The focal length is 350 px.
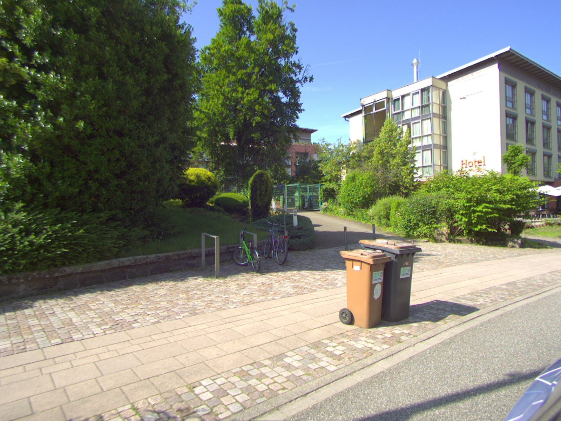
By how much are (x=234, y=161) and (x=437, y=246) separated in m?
25.9

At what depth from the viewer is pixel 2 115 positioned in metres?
6.06

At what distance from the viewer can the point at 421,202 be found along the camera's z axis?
16298 mm

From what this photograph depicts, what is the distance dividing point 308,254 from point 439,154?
2963cm

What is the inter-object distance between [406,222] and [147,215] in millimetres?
11449

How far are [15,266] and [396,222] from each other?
16.2 m

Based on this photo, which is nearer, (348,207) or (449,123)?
(348,207)

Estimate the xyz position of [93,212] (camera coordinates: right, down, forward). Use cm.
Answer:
(-402, 4, 736)

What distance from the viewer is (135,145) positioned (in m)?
7.65

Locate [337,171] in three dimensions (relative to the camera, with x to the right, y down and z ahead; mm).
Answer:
(4147, -2752, 25714)

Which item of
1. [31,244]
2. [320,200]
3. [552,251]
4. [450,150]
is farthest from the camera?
[450,150]

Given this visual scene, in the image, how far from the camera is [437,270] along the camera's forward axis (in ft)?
28.4

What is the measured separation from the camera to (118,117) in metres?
7.11

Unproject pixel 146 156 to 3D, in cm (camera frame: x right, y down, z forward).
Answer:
(-312, -120, 796)

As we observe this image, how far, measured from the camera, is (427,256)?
10.9 m

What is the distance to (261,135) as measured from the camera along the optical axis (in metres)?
33.6

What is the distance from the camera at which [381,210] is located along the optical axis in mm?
19336

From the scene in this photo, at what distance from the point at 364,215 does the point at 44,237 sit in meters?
18.6

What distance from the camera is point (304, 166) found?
34961 millimetres

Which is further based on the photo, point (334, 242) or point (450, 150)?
point (450, 150)

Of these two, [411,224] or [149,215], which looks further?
[411,224]

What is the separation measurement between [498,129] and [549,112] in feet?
39.1

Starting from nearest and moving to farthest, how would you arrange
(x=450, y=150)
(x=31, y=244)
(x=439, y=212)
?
(x=31, y=244)
(x=439, y=212)
(x=450, y=150)
